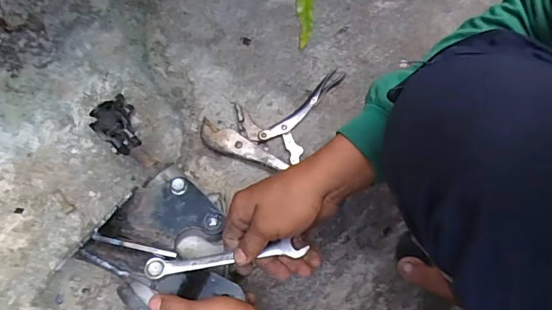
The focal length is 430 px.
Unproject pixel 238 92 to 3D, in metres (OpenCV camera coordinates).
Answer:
(-0.054, -0.091, 0.635)

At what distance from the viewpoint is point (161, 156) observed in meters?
0.600

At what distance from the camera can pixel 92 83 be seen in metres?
0.614

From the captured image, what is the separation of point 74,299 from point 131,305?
14.7cm

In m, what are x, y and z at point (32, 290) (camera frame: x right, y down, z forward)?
(-0.309, 0.173, 0.552)

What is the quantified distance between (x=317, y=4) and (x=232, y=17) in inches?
5.28

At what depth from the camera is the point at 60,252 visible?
57.4cm

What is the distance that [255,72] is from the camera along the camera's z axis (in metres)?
0.645

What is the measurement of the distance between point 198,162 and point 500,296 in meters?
0.434

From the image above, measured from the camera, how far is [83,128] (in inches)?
23.43

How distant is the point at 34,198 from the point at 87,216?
0.238 ft

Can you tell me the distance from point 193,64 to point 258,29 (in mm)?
114

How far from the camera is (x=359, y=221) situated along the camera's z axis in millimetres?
591

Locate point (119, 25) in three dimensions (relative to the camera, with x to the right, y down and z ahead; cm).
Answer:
(-22.8, -18.8, 64.0)

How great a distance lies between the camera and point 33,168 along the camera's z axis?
0.584 m

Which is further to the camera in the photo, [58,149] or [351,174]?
[58,149]

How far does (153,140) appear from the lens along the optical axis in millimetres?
596

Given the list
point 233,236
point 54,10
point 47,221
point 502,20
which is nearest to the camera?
point 502,20

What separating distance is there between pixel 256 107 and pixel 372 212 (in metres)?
0.222

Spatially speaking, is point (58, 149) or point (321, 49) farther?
point (321, 49)

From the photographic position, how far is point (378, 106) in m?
0.380

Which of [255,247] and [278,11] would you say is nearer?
[255,247]

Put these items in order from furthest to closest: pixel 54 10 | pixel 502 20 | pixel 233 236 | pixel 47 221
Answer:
pixel 54 10, pixel 47 221, pixel 233 236, pixel 502 20
